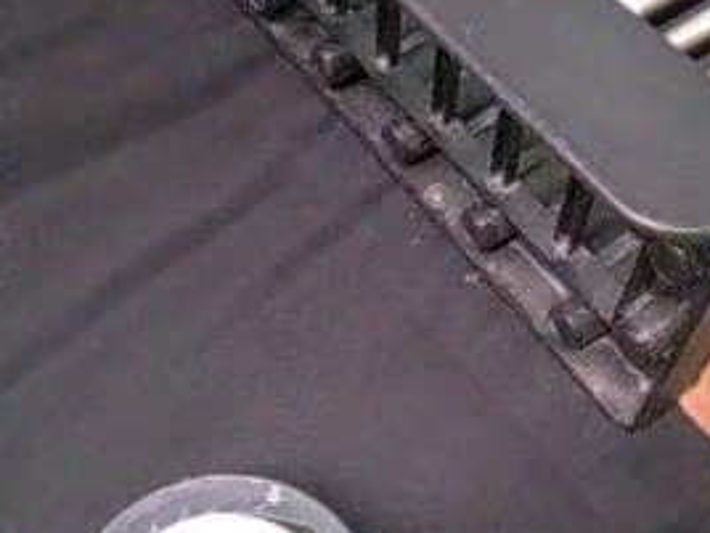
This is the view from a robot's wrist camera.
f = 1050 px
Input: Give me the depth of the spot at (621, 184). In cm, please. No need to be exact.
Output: Approximately 15 cm
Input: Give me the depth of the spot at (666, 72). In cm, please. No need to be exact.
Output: Approximately 17 cm
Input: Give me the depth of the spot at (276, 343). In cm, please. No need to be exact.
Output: Approximately 24 cm
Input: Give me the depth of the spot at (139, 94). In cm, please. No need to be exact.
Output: Approximately 29 cm
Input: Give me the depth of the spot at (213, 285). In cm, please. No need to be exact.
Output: Approximately 25 cm
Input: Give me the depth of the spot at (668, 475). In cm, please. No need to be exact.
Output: Approximately 22 cm
